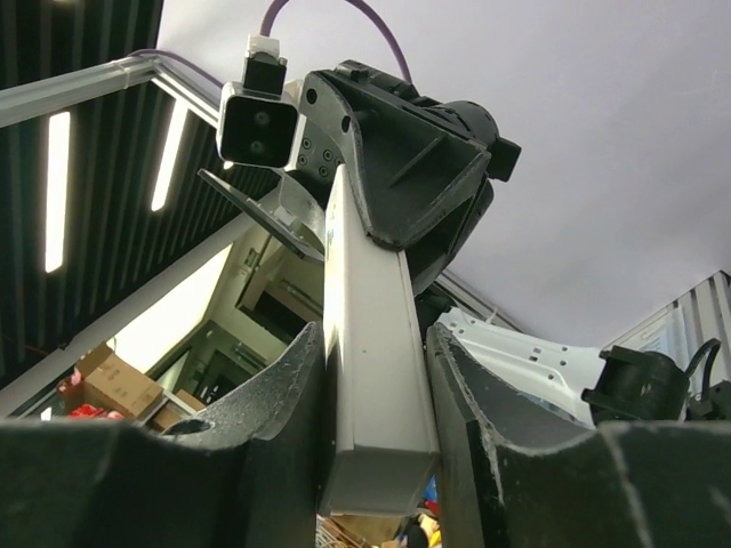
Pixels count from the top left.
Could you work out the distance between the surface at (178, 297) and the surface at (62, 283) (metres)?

1.12 m

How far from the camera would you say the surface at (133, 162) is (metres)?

3.32 m

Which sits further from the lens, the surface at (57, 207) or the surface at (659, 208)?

the surface at (57, 207)

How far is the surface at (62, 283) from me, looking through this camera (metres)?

3.52 m

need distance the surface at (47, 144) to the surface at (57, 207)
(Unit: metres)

0.47 m

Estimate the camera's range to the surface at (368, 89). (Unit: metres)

0.25 m

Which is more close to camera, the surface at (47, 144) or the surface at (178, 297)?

the surface at (47, 144)

